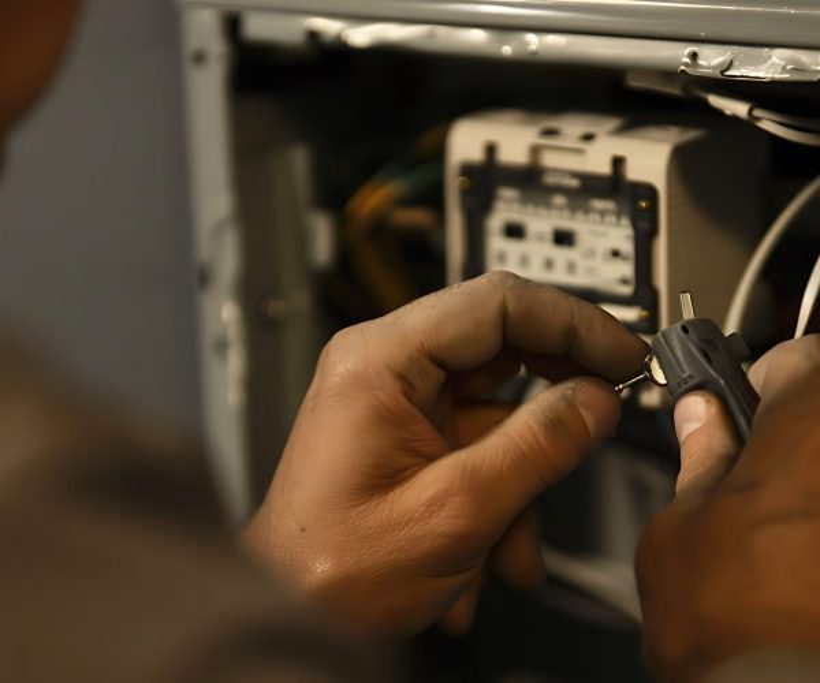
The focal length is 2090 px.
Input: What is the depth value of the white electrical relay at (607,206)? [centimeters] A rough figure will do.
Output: 86 cm
